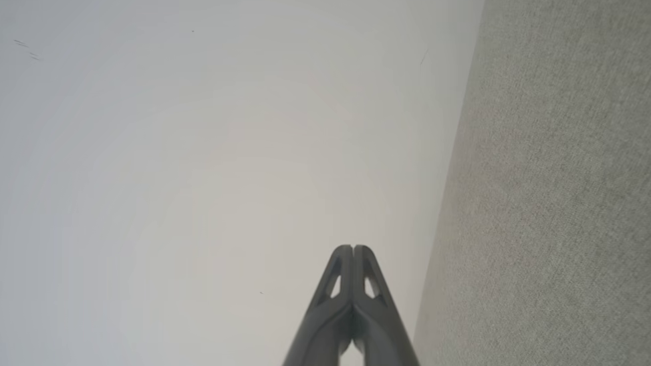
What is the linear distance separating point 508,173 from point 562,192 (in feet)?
0.20

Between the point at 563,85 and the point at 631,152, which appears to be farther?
the point at 563,85

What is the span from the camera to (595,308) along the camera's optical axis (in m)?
0.15

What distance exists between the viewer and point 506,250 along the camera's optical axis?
0.23m

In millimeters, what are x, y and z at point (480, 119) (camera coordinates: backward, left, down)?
(-290, -139, -56)

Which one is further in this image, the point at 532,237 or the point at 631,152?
the point at 532,237

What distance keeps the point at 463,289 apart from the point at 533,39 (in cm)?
22.6

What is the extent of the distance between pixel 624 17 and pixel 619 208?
86 millimetres

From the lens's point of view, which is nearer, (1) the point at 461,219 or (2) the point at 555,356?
(2) the point at 555,356

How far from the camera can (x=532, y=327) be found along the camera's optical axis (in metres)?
0.20

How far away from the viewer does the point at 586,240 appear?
0.513 feet

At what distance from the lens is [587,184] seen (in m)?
0.16

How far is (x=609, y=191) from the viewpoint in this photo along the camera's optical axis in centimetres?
14.4

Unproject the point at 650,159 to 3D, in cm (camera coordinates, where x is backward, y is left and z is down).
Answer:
(-12.4, -13.3, -1.0)

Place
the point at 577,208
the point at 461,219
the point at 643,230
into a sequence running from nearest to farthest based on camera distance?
the point at 643,230, the point at 577,208, the point at 461,219

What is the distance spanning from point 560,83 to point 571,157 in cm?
4.5

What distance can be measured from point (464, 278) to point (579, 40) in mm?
224

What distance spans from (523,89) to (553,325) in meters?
0.15

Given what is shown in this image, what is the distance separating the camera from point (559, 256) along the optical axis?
176mm

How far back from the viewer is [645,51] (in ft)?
0.42

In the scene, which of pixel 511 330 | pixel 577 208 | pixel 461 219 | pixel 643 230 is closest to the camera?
pixel 643 230

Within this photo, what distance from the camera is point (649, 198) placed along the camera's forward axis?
123 mm

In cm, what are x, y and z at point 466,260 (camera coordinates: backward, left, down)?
(-31.0, -13.6, 7.5)
